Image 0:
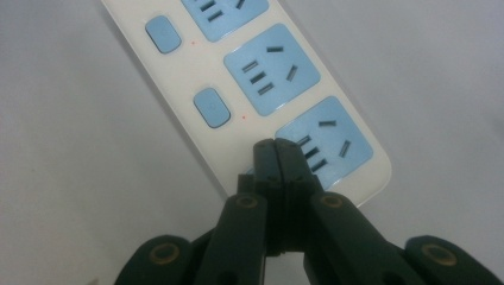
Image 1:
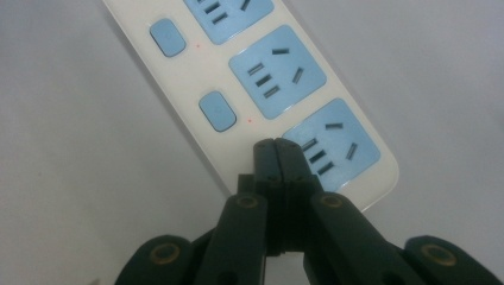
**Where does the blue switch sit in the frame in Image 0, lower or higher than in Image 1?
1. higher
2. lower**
1. higher

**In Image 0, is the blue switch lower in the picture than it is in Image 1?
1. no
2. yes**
1. no

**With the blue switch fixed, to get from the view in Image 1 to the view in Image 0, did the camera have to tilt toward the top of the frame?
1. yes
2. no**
2. no

